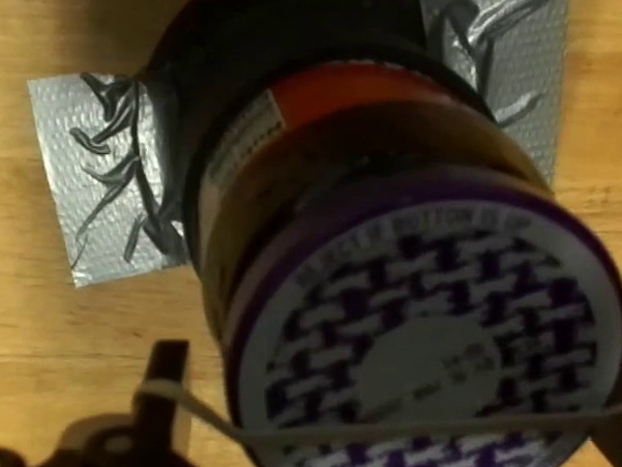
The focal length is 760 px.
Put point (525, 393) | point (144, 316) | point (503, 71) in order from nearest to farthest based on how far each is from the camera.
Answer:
point (525, 393)
point (503, 71)
point (144, 316)

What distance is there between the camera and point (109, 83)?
0.745 feet

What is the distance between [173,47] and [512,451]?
145mm

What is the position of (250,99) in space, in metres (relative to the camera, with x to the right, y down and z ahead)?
(-0.013, -0.029, 0.164)

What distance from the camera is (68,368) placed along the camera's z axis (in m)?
0.269

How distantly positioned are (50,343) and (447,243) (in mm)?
190

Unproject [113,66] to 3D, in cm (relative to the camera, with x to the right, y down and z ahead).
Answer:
(-5.9, -5.0, 22.6)

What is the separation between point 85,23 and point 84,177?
0.157ft

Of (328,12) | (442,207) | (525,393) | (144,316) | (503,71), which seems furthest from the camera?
(144,316)

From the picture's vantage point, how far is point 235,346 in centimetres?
11.8

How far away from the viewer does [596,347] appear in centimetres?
13.1

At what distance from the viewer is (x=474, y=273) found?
0.391ft

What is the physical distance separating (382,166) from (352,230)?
0.048ft

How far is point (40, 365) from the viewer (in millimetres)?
266

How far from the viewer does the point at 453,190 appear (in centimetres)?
11.3

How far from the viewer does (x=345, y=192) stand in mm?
117

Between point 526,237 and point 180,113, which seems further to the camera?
point 180,113

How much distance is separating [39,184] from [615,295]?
0.178 meters

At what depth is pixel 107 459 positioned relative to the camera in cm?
10.4

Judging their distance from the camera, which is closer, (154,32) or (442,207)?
(442,207)

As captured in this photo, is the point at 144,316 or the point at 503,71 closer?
the point at 503,71

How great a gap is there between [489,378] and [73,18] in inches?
6.24

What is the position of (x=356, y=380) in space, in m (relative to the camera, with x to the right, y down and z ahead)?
(0.007, 0.024, 0.125)
